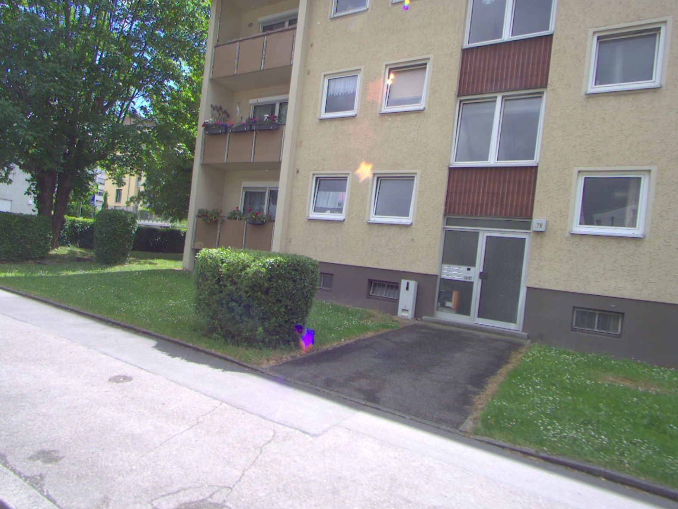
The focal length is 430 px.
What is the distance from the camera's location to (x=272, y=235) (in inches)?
492

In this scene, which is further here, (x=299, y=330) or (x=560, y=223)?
(x=560, y=223)

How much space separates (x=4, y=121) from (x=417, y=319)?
1213 centimetres

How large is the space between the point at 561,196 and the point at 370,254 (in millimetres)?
4448

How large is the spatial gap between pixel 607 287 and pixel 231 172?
459 inches

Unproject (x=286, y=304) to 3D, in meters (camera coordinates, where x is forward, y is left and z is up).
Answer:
(5.63, 0.70, -0.63)

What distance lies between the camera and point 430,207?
10.4 m

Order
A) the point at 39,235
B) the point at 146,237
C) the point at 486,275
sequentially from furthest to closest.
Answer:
the point at 146,237
the point at 39,235
the point at 486,275

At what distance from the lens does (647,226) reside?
8.42 meters

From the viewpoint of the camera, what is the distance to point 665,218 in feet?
27.1

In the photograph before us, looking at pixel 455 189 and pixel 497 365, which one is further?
pixel 455 189

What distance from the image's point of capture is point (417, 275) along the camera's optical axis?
34.5ft

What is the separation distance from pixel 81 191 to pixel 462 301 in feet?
49.4

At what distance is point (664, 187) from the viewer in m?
8.33

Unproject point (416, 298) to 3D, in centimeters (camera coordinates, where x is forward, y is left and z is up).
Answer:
(1040, -187, -103)

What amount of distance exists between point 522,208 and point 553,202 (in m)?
0.61

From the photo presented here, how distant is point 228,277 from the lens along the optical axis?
571cm

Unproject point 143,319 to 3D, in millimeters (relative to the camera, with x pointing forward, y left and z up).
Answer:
(6549, 3072, -976)

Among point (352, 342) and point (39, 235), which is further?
point (39, 235)

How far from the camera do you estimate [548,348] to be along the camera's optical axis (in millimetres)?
8296

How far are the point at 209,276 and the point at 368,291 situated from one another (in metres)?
5.93

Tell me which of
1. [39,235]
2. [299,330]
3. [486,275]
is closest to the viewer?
[299,330]

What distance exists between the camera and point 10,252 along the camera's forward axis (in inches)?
492
